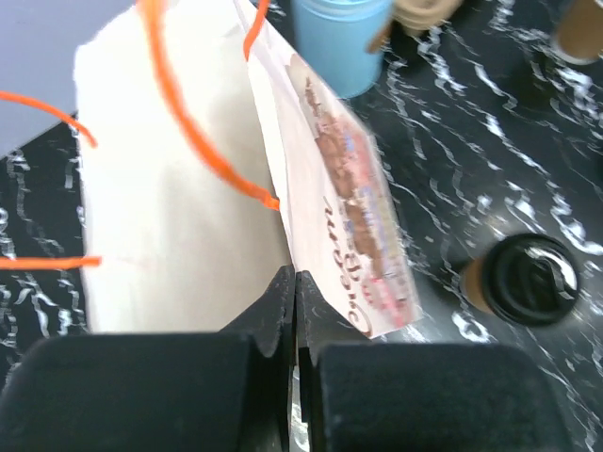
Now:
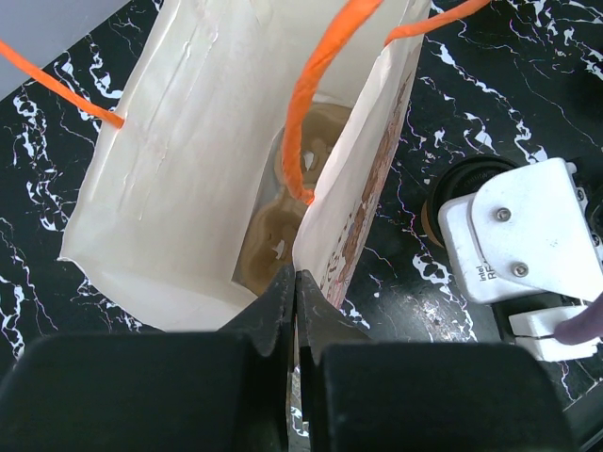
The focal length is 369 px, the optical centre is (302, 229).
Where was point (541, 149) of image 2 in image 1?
[579, 224]
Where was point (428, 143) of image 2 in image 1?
[472, 207]
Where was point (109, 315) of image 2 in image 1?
hidden
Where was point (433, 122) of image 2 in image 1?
[478, 188]
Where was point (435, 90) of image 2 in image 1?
[482, 159]
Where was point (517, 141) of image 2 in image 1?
[558, 215]
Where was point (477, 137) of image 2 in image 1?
[520, 208]
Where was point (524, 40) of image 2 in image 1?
[565, 119]
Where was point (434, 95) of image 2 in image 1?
[481, 163]
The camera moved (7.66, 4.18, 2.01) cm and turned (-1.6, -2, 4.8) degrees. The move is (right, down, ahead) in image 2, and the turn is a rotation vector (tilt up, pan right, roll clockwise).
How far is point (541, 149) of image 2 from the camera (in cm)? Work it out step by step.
In image 1: (579, 224)
Lens distortion: small
Corrected for the turn = (579, 224) rotated by (1.6, 2, -4.8) degrees = (598, 189)
Shift in x = 598 - 541 = 57 px
Pixels from centre = 598 - 302 = 296 px
Depth = (focal length * move right - pixels from centre * move ahead) / shift = (369 * 7.66 - 296 * 2.01) / 57 = (2826.54 - 594.96) / 57 = 2231.58 / 57 = 39.2 cm
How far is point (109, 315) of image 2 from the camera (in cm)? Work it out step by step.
In image 1: hidden, so can't triangulate
Depth by eye ~ 42.1 cm
